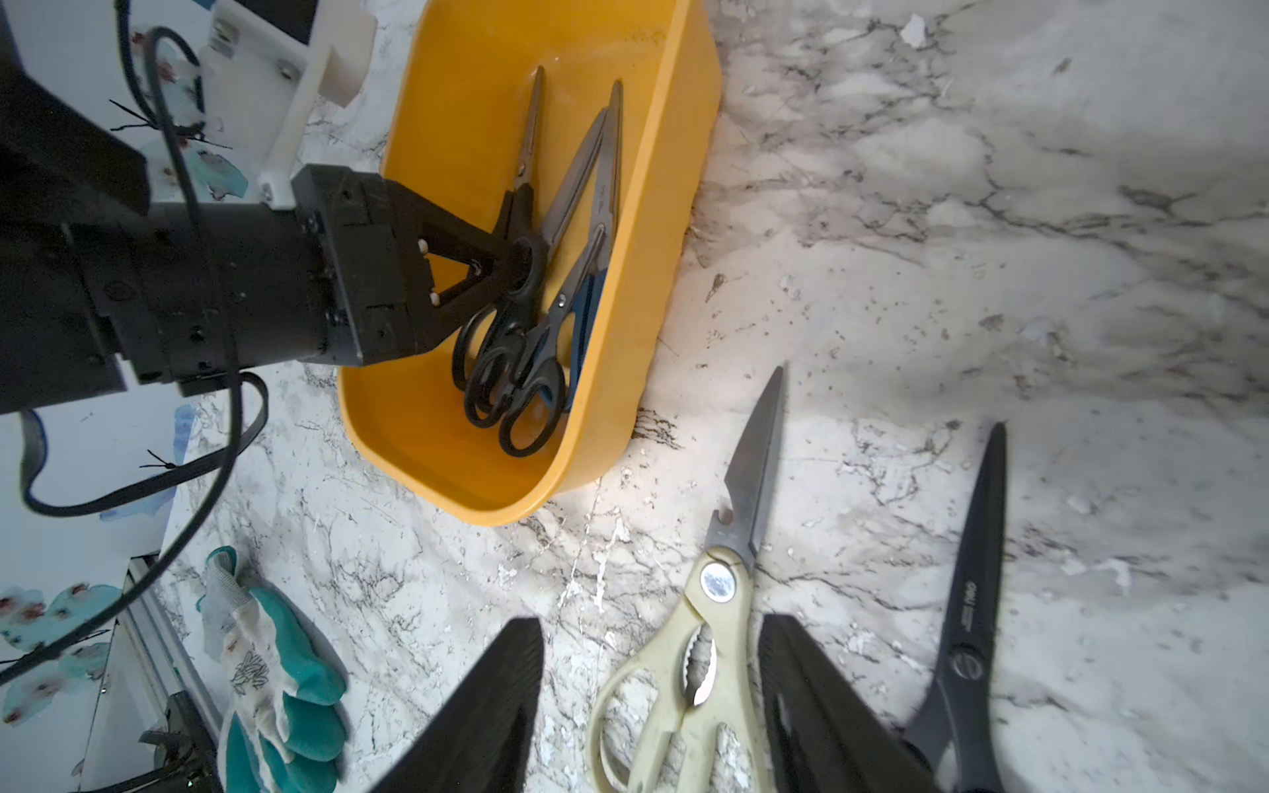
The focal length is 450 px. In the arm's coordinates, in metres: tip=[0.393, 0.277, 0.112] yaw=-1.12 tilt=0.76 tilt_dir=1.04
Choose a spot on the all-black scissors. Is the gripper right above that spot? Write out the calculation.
All-black scissors: at (975, 583)
Going straight down, the gripper lands at: (751, 561)
Gap right in the picture ≈ 0.075 m
Gap up in the picture ≈ 0.001 m
Picture right, in the arm's axes = (cos(yaw), sin(yaw)) = (cos(-1.12), sin(-1.12)) = (0.436, -0.900)
Picture up, in the arm's axes = (-sin(yaw), cos(yaw)) = (0.900, 0.436)
Move = gap right · picture right + gap up · picture up = 0.075 · (0.436, -0.900) + 0.001 · (0.900, 0.436) = (0.034, -0.067) m
Target = tip + move = (0.393, 0.277) + (0.034, -0.067) = (0.427, 0.210) m
Length of the move = √(0.034² + (-0.067)²) = 0.075 m
Lined up (within 0.02 m)? 0.075 ≥ 0.02, so no
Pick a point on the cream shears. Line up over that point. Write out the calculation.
Cream shears: at (718, 583)
Going straight down, the gripper lands at: (751, 561)
Gap right in the picture ≈ -0.013 m
Gap up in the picture ≈ -0.009 m
Picture right, in the arm's axes = (cos(yaw), sin(yaw)) = (cos(-1.12), sin(-1.12)) = (0.436, -0.900)
Picture up, in the arm's axes = (-sin(yaw), cos(yaw)) = (0.900, 0.436)
Move = gap right · picture right + gap up · picture up = -0.013 · (0.436, -0.900) + (-0.009) · (0.900, 0.436) = (-0.014, 0.008) m
Target = tip + move = (0.393, 0.277) + (-0.014, 0.008) = (0.379, 0.285) m
Length of the move = √((-0.014)² + 0.008²) = 0.016 m
Lined up to begin with (within 0.02 m)? 0.016 < 0.02, so yes
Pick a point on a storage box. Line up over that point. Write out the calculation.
Storage box: at (412, 412)
Going straight down, the gripper lands at: (751, 561)
Gap right in the picture ≈ -0.166 m
Gap up in the picture ≈ 0.060 m
Picture right, in the arm's axes = (cos(yaw), sin(yaw)) = (cos(-1.12), sin(-1.12)) = (0.436, -0.900)
Picture up, in the arm's axes = (-sin(yaw), cos(yaw)) = (0.900, 0.436)
Move = gap right · picture right + gap up · picture up = -0.166 · (0.436, -0.900) + 0.060 · (0.900, 0.436) = (-0.018, 0.176) m
Target = tip + move = (0.393, 0.277) + (-0.018, 0.176) = (0.375, 0.453) m
Length of the move = √((-0.018)² + 0.176²) = 0.177 m
Lined up to begin with (within 0.02 m)? 0.177 ≥ 0.02, so no
